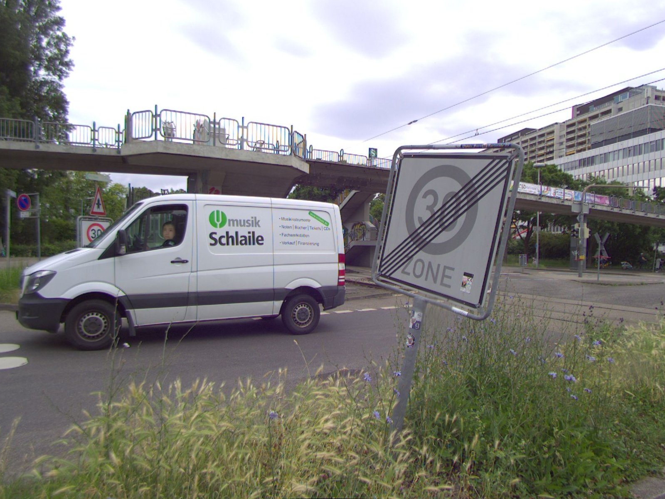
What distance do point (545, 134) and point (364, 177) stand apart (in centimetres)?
2399

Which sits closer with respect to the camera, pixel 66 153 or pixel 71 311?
pixel 71 311

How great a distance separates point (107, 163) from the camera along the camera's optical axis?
19938 millimetres

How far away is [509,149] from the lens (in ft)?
7.07

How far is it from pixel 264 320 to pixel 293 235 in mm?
2084

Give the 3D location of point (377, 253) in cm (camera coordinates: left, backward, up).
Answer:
(-31, -282, -2)

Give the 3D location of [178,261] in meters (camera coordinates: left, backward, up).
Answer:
(2.39, -6.32, -0.18)

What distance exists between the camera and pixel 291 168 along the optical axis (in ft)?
46.9

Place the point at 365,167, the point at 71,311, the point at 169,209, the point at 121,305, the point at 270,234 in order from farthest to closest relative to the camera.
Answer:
the point at 365,167 > the point at 169,209 > the point at 270,234 > the point at 121,305 > the point at 71,311

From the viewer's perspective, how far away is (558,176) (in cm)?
5889

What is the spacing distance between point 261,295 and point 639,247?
2585 inches

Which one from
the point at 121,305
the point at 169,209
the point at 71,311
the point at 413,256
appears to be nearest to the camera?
the point at 413,256

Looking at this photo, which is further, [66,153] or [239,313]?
[66,153]

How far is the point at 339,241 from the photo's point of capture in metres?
7.69

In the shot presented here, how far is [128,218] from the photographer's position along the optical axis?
5980mm

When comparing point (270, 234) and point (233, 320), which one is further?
point (233, 320)

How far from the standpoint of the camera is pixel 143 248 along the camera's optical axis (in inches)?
235

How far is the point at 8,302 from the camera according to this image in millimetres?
9618

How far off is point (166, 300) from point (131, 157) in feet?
27.8

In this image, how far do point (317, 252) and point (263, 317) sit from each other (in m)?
2.17

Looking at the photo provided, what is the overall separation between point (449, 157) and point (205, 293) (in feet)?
16.3

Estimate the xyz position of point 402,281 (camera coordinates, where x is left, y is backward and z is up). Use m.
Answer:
(-0.45, -2.64, -0.20)

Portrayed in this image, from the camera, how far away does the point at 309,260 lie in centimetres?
737
